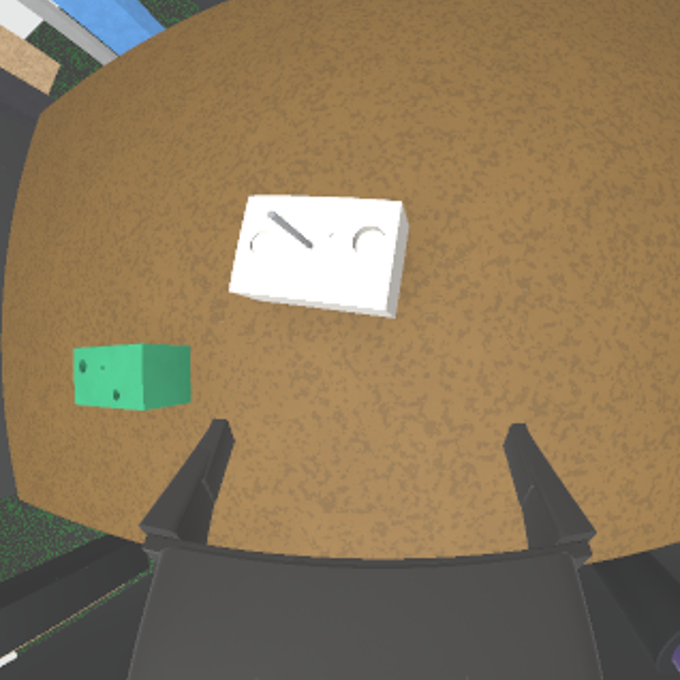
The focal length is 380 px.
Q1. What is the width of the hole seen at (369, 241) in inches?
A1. 1.0

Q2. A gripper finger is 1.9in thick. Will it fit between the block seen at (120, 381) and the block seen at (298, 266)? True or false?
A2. True.

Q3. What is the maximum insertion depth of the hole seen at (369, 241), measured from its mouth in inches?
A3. 0.4

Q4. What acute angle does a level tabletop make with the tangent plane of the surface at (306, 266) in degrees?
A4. 0

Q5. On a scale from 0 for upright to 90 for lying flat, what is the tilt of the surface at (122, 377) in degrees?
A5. 90

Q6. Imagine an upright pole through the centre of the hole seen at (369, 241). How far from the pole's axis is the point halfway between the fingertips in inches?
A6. 4.5

